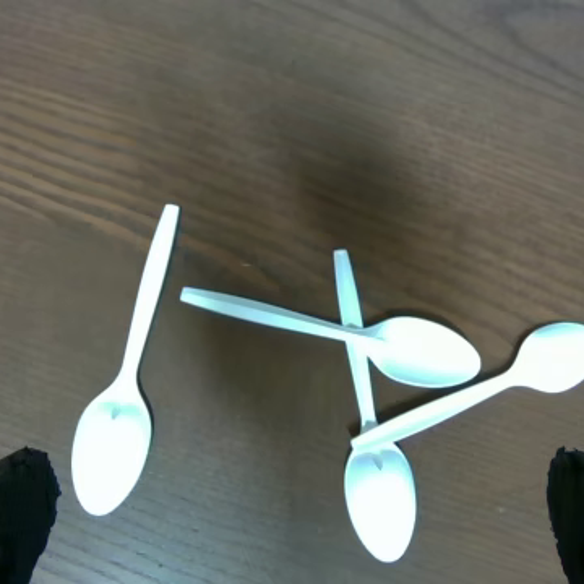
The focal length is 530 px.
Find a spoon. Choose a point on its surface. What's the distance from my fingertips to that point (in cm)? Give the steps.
Where the fingertips would meet: pixel (290, 479), depth ≈ 9.5 cm
Spoon: pixel (114, 430), depth ≈ 26.5 cm
Ahead = object depth − fingertip depth = 26.5 − 9.5 = 17.0 cm
Right of the fingertips ≈ -9.1 cm
Down from the fingertips ≈ 3.6 cm
Straight-line distance = √(ahead² + right² + down²) = √(17.0² + (-9.1)² + 3.6²) = 19.6 cm
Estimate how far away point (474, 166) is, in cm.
34.3
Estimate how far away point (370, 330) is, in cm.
29.6
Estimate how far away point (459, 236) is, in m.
0.327
